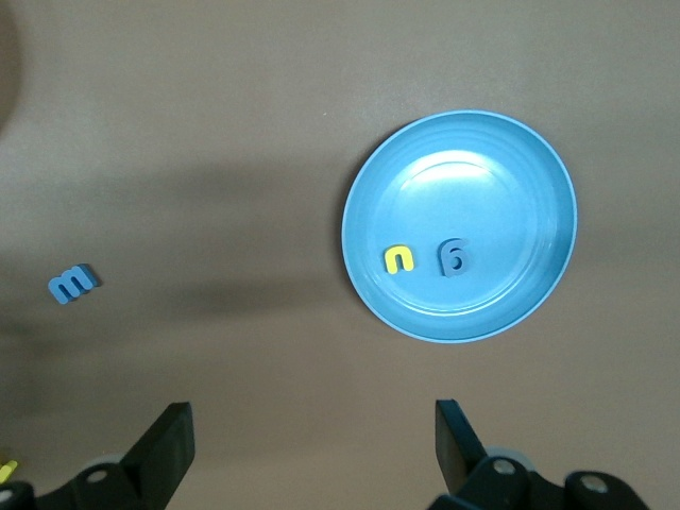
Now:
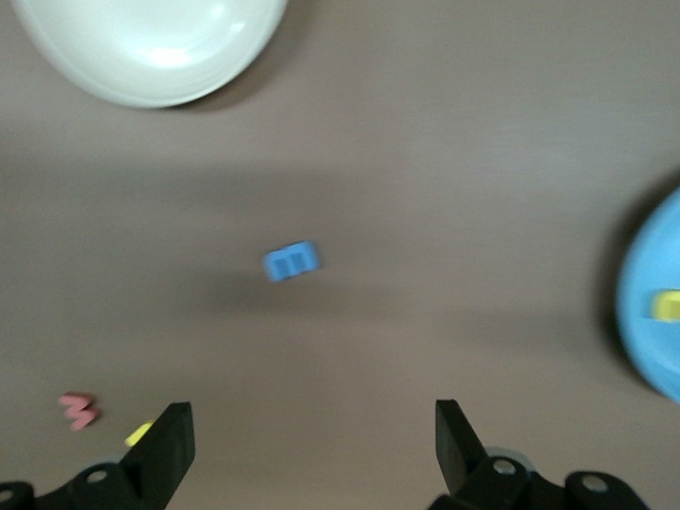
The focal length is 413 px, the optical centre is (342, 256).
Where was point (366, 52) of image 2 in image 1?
[79, 92]
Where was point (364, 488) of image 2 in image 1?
[199, 464]
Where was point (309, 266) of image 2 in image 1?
[86, 287]
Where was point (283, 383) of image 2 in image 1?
[100, 391]
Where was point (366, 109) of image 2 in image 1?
[95, 142]
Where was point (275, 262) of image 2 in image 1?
[55, 290]
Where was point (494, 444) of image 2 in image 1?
[294, 403]
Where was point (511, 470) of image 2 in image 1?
on the gripper
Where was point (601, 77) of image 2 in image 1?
[284, 80]
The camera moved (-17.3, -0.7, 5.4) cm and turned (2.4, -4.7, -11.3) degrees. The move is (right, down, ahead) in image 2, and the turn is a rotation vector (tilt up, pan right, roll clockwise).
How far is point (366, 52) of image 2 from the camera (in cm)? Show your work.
Same point in image 1: (79, 92)
Lens distortion: small
Corrected for the turn = (79, 92) rotated by (-2.4, 4.7, 11.3) degrees = (161, 76)
Parallax in x = 161 - 366 = -205 px
Pixels from centre = 161 - 342 = -181 px
Depth = (focal length * move right - pixels from centre * move ahead) / parallax = (413 * (-17.3) - (-181) * 5.4) / (-205) = (-7144.9 - (-977.4)) / (-205) = -6167.5 / (-205) = 30.1 cm
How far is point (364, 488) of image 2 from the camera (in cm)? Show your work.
Same point in image 1: (199, 464)
Lens distortion: small
Corrected for the turn = (199, 464) rotated by (-2.4, 4.7, 11.3) degrees = (194, 451)
Parallax in x = 194 - 364 = -170 px
Pixels from centre = 194 - 342 = -148 px
Depth = (focal length * move right - pixels from centre * move ahead) / parallax = (413 * (-17.3) - (-148) * 5.4) / (-170) = (-7144.9 - (-799.2)) / (-170) = -6345.7 / (-170) = 37.3 cm
